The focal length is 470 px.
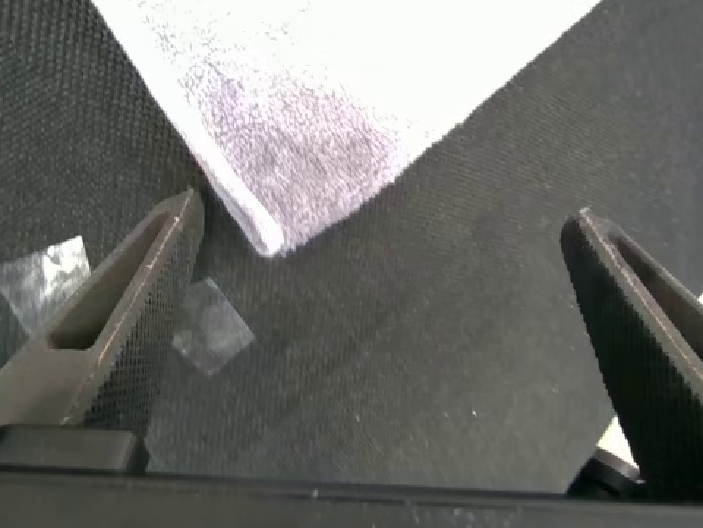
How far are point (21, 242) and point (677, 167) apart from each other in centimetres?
28.4

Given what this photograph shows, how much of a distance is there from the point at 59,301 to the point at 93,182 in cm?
3.0

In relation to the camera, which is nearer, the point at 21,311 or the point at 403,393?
the point at 21,311

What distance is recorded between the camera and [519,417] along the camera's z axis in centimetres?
19.8

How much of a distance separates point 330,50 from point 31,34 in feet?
0.242

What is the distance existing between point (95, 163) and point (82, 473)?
0.285 feet

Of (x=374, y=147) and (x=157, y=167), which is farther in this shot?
(x=374, y=147)

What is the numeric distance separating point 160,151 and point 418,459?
0.134m

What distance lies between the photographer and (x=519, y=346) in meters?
0.195

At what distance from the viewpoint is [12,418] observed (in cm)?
6.1

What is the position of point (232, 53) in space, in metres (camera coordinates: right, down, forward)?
(-0.031, -0.054, 0.120)

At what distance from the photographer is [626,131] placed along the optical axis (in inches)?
8.78

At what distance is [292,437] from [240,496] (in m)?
0.105

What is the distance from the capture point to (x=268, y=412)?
0.140 m

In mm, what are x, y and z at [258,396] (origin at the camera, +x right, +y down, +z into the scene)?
(-27, 39, 138)

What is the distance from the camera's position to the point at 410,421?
0.169 meters

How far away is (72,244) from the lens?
0.111m

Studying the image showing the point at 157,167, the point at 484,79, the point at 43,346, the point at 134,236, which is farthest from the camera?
the point at 484,79

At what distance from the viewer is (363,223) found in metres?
0.153

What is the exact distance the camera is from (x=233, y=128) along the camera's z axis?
121 millimetres

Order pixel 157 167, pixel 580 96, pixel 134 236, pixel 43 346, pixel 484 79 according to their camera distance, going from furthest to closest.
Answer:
pixel 580 96 > pixel 484 79 > pixel 157 167 > pixel 134 236 > pixel 43 346

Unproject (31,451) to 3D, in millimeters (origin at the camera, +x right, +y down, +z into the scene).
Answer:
(-39, 23, 55)

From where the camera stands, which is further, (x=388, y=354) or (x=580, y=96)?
(x=580, y=96)
